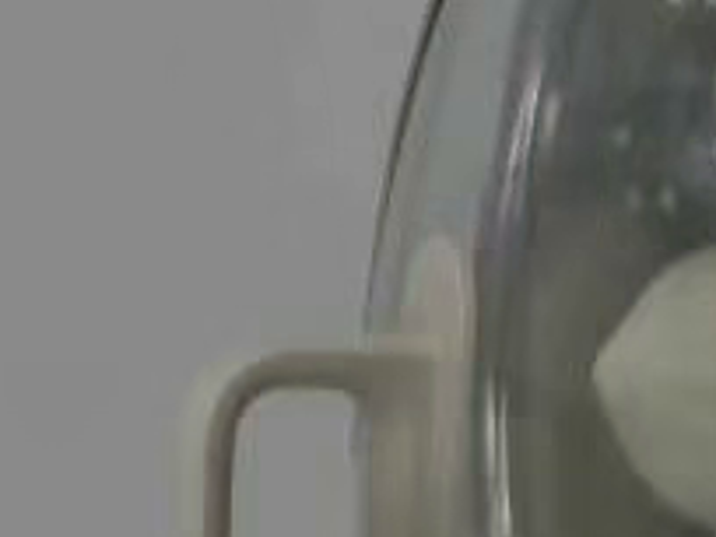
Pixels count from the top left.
Camera-to-spot at x=156, y=36 range? No need to be exact.

50 centimetres

Give me the range from the camera to the handle seen at x=296, y=479. No need to be exact.

52 centimetres

Tell me how far into the scene the spot at x=131, y=401 sits, measured from the camera. No need to be exact.

50 centimetres

Taking 30 centimetres as the threshold, is the spot at x=177, y=342 beyond it from the camera?

yes

the depth at the spot at x=100, y=78? No need to be exact.

49 centimetres

